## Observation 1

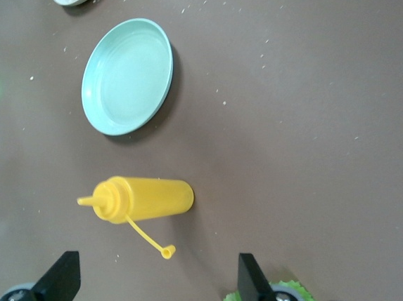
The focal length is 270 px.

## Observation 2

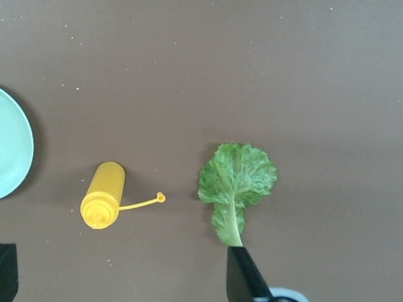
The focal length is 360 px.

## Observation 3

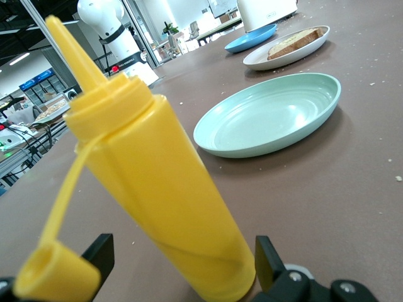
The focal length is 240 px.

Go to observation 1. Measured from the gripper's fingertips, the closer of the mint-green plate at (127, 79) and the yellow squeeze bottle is the yellow squeeze bottle.
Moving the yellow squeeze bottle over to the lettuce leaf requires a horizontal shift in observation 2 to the right.
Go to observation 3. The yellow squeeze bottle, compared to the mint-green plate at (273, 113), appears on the left side in the image.
